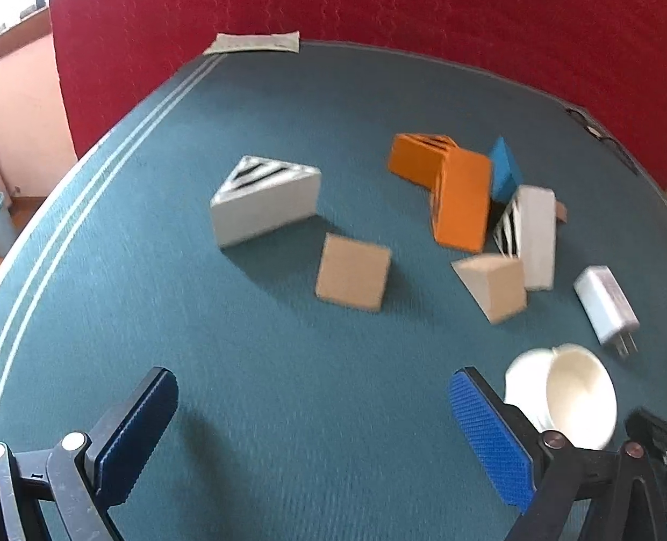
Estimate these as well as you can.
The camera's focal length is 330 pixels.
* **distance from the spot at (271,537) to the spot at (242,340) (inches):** 3.2
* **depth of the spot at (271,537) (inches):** 3.3
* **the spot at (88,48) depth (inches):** 17.8
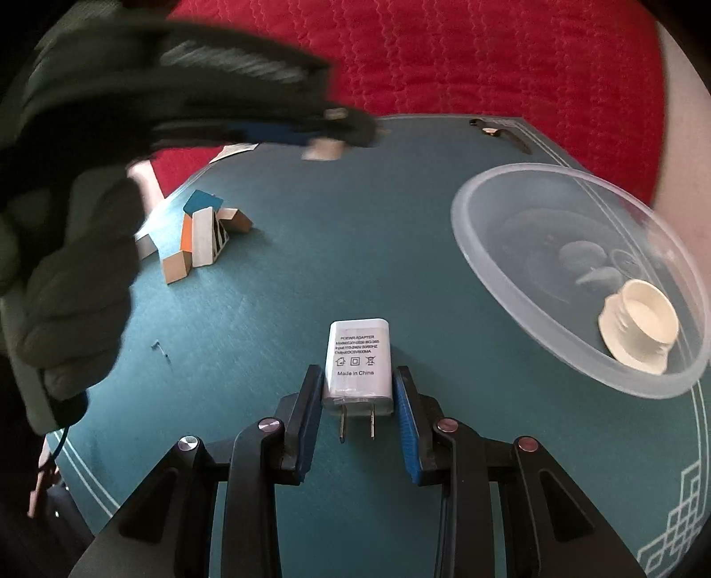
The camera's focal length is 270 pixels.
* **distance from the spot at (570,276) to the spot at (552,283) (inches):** 0.8
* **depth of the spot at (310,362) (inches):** 5.9
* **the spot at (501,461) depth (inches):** 2.5
